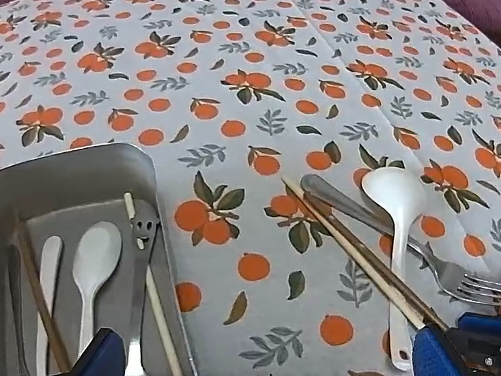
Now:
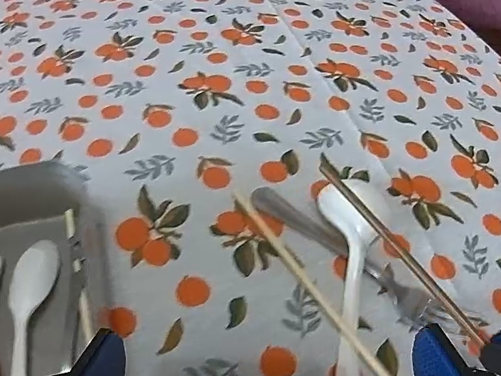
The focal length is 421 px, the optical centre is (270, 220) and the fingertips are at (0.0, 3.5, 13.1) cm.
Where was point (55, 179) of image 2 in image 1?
[120, 161]
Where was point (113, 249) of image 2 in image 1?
[174, 229]
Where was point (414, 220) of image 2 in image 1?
[447, 204]
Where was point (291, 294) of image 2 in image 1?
[344, 268]
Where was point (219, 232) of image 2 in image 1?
[273, 213]
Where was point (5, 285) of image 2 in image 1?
[67, 264]
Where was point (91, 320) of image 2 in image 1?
[157, 294]
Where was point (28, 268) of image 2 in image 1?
[92, 247]
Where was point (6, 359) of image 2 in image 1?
[72, 335]
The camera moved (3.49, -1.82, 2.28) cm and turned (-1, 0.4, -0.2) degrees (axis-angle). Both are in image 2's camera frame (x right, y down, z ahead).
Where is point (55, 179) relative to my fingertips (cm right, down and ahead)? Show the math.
In image 1: (120, 161)
Lens distortion: too large to triangulate
Depth: about 24.5 cm
Right of the camera: about -13.8 cm
Down from the camera: about -2.6 cm
From the fingertips = (right, down, depth) - fingertips = (-13.8, -2.6, 24.5) - (0.0, 3.5, 13.1) = (-13.8, -6.1, 11.4) cm
If I closed now, would that point be between the fingertips? no
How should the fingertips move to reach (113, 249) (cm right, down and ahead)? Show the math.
In image 1: (174, 229)
Lens distortion: too large to triangulate
Depth: about 26.6 cm
Right of the camera: about -10.4 cm
Down from the camera: about 2.0 cm
From the fingertips = (right, down, depth) - fingertips = (-10.4, 2.0, 26.6) - (0.0, 3.5, 13.1) = (-10.4, -1.5, 13.5) cm
If I closed now, would that point be between the fingertips? no
